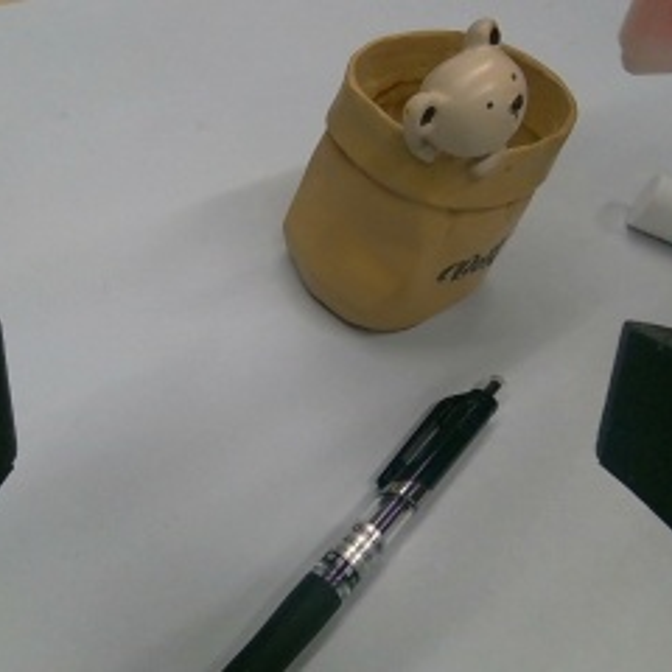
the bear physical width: 2.6 centimeters
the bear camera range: 14.6 centimeters
